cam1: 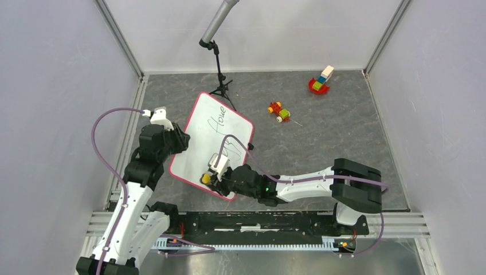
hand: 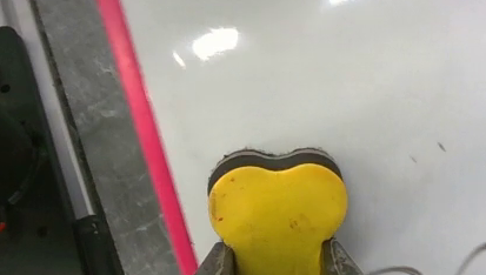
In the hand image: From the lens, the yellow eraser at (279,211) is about 0.136 metres away.
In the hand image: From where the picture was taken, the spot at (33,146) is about 0.295 metres away.
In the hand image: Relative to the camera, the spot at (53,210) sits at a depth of 0.281 metres.
